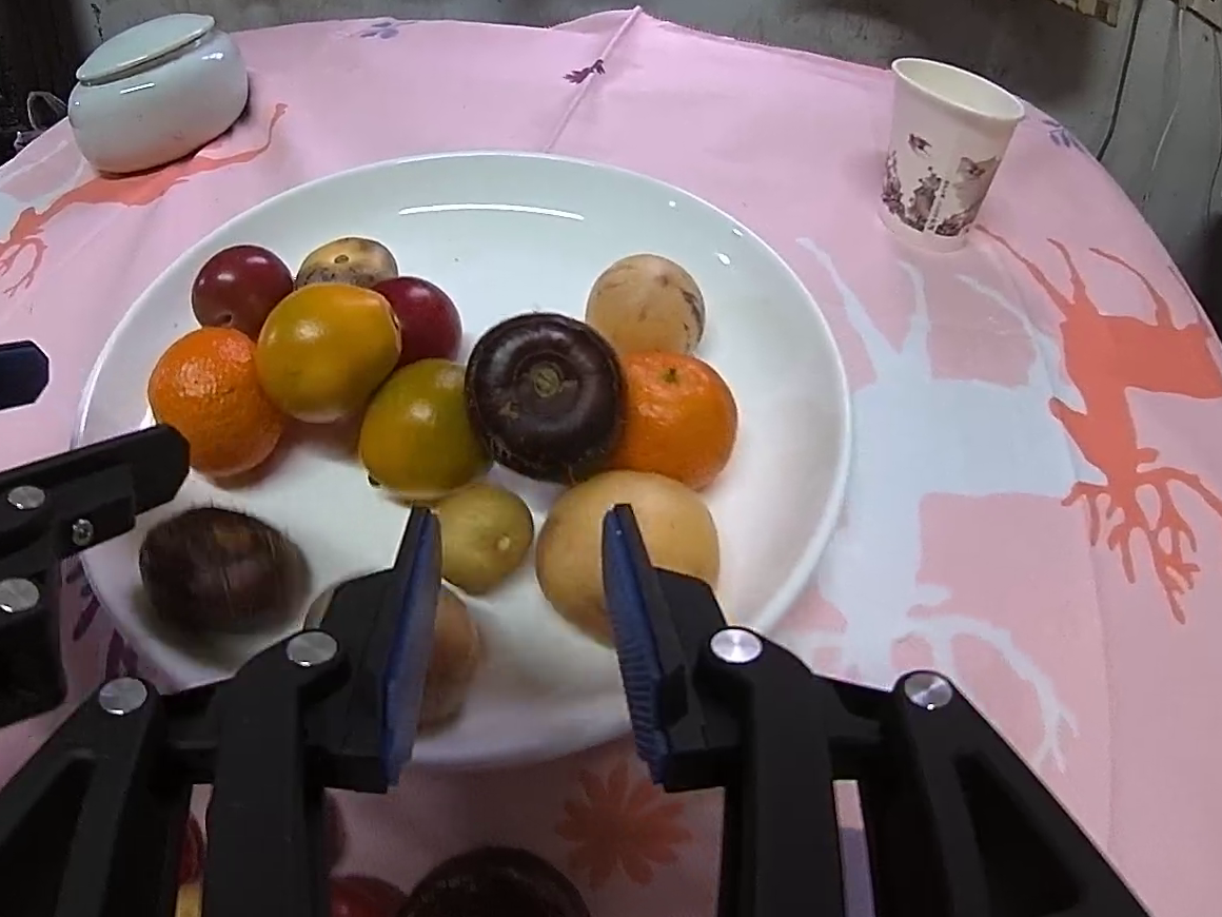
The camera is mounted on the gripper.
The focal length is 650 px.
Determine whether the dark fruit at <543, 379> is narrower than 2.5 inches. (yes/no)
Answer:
Yes
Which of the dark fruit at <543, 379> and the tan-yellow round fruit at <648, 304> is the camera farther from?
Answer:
Probably the tan-yellow round fruit.
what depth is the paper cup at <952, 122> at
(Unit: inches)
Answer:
8.9 inches from the camera.
